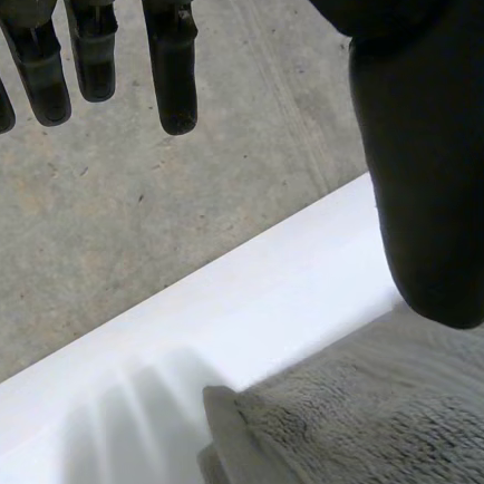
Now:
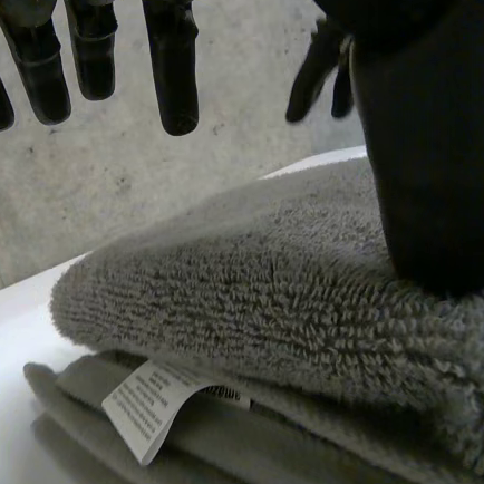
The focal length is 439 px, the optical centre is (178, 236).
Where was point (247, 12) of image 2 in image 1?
out of view
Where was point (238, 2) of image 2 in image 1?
out of view
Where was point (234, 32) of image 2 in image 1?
out of view
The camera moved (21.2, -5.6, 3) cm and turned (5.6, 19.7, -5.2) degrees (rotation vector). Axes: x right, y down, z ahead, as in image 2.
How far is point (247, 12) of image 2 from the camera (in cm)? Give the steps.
In image 1: out of view, so can't triangulate
Depth ≈ 78.1 cm
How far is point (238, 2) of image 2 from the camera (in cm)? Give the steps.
In image 1: out of view, so can't triangulate
Depth ≈ 76.8 cm
